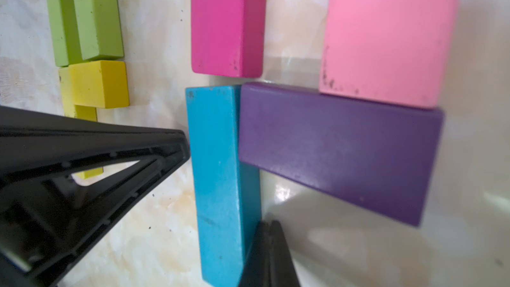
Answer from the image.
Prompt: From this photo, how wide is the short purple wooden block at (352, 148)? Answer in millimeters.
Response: 28

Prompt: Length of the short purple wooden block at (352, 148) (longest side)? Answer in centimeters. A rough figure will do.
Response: 6

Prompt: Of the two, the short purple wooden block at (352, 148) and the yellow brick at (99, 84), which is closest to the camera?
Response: short purple wooden block

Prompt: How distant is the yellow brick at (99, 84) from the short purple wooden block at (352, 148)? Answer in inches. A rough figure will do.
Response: 6

